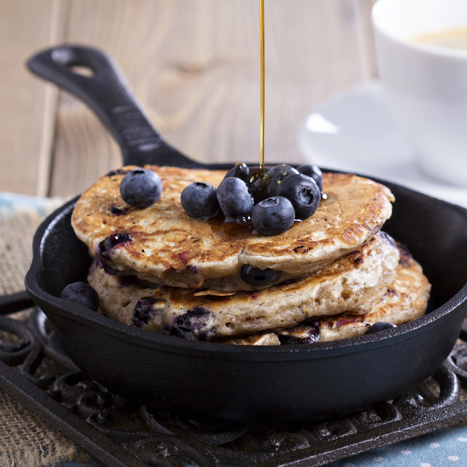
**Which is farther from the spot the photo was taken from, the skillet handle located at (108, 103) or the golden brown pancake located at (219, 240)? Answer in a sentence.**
Out of the skillet handle located at (108, 103) and the golden brown pancake located at (219, 240), the one further from the camera is the skillet handle.

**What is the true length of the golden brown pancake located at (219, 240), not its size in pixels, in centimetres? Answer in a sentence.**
The object referred to as the golden brown pancake located at (219, 240) is roughly 9.8 centimetres long.

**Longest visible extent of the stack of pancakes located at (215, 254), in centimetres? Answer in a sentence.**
The longest measurement of the stack of pancakes located at (215, 254) is around 10.8 centimetres.

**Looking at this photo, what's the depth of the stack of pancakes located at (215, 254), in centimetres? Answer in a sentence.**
The camera sees the stack of pancakes located at (215, 254) at a depth of 29.2 centimetres.

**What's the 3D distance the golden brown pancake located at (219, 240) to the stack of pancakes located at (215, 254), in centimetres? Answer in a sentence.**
Going straight from the golden brown pancake located at (219, 240) to the stack of pancakes located at (215, 254) covers 1.0 centimetres.

